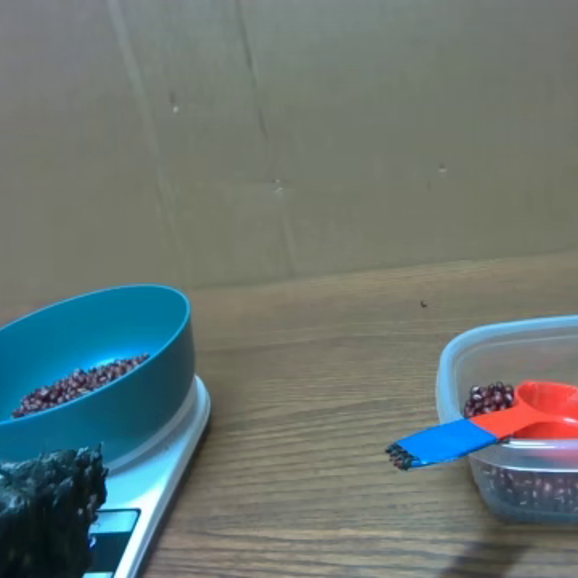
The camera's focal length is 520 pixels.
lateral move to align with the blue bowl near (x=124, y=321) = left: 193 mm
left or right from the gripper to the container near (x=541, y=476) = right
claw tip to the white scale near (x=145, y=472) distance = 296 mm
